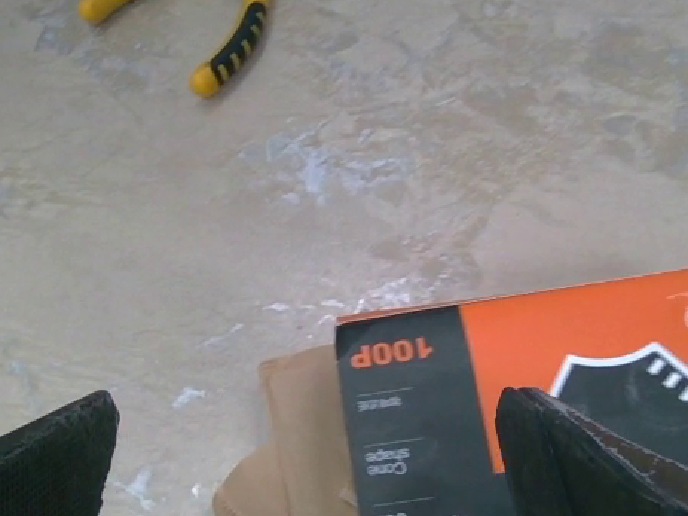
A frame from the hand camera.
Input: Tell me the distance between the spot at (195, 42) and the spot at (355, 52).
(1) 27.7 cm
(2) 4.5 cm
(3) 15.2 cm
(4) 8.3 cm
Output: 4
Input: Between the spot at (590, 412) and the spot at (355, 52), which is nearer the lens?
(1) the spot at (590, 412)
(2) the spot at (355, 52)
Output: 1
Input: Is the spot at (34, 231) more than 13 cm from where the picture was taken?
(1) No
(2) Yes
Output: 2
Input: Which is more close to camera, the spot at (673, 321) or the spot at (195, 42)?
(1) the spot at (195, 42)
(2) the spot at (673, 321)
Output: 2
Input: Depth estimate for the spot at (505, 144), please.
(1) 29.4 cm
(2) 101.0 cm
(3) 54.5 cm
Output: 1
